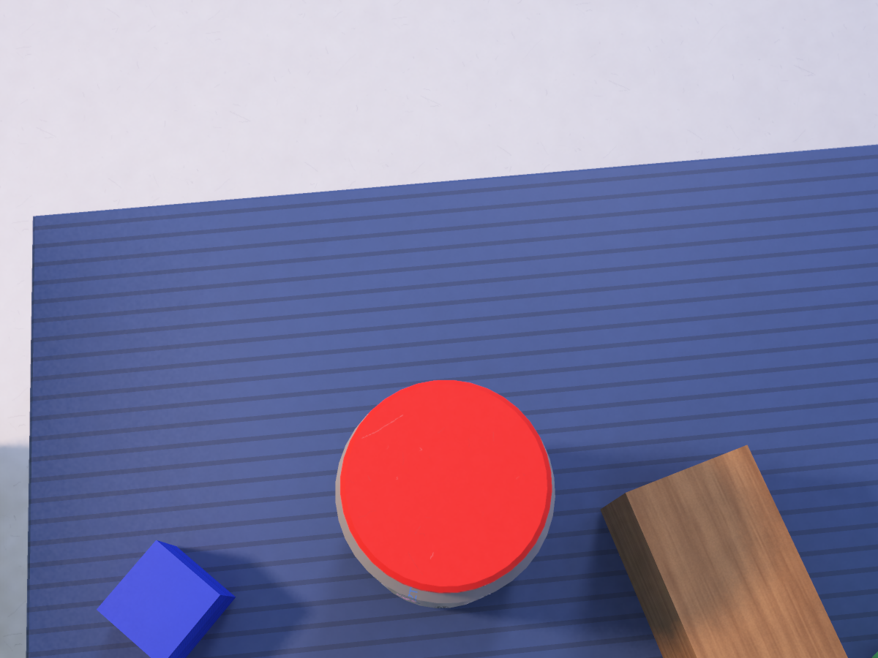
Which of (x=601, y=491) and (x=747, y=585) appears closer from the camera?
(x=747, y=585)

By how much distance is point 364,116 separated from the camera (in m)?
1.269

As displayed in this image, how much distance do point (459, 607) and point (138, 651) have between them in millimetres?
154

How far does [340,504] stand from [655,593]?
16.3cm

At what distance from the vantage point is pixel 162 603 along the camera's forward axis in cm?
45.1

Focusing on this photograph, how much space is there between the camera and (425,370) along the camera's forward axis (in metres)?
0.523

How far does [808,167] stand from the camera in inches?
21.95

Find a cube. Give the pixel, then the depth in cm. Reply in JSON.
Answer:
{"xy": [166, 602], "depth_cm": 45.1}

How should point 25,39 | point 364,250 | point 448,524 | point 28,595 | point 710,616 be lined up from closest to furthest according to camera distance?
point 448,524 < point 710,616 < point 28,595 < point 364,250 < point 25,39

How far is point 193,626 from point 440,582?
15.3 cm

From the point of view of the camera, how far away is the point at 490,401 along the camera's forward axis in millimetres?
369

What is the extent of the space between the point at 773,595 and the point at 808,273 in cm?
19.0

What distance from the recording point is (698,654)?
42.1 cm

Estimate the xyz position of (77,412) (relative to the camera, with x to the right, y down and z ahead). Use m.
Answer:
(-0.184, 0.043, 0.514)

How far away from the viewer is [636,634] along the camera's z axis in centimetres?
48.7

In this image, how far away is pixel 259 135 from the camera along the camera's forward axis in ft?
4.132

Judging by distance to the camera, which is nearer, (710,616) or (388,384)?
(710,616)

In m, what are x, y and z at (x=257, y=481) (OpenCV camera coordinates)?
(-0.091, 0.076, 0.506)
